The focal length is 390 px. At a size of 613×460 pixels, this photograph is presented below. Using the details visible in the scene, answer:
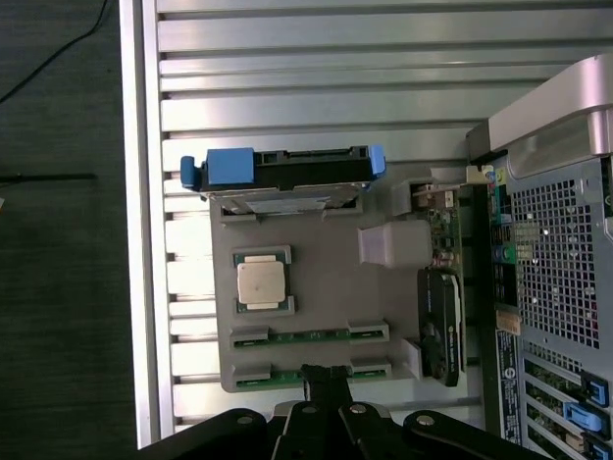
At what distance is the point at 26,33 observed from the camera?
1251 millimetres

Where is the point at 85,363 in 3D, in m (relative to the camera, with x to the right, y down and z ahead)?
(-0.686, 0.415, 1.182)

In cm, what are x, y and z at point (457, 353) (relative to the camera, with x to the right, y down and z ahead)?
(11.9, 9.7, 30.1)

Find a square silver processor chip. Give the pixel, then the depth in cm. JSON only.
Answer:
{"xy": [262, 285], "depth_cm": 35.6}

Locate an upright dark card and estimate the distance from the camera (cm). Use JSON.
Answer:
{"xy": [439, 325], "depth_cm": 30.9}

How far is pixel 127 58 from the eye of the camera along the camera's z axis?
1.259ft

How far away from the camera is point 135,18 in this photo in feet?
1.268

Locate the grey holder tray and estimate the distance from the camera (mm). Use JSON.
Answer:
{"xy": [322, 261], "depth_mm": 372}

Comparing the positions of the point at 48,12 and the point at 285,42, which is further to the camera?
the point at 48,12

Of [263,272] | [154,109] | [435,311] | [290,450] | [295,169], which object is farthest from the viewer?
[154,109]

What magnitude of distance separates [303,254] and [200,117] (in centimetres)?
17.0

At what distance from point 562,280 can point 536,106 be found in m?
0.125

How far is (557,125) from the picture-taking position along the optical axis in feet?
0.840

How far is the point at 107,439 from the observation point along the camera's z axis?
1.168m

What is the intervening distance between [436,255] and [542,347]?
0.355 ft

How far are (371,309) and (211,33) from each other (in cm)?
31.6

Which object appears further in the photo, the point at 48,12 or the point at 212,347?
the point at 48,12

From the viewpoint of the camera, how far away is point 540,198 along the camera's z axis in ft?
0.954

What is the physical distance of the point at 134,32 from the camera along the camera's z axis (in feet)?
1.263

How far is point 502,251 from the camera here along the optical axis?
34.8 centimetres
